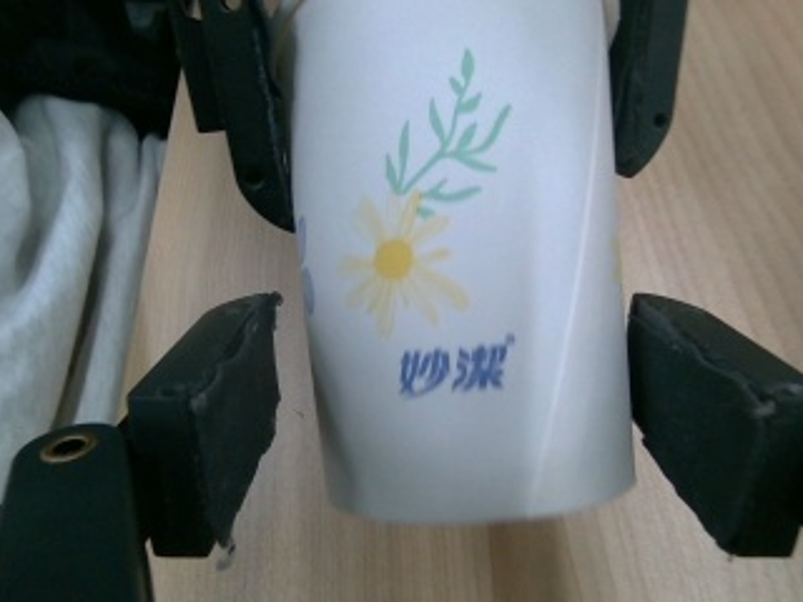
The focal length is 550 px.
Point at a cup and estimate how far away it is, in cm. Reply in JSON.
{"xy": [452, 252], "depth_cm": 6.6}
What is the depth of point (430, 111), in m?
0.078
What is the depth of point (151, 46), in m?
0.286
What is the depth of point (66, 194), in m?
0.216
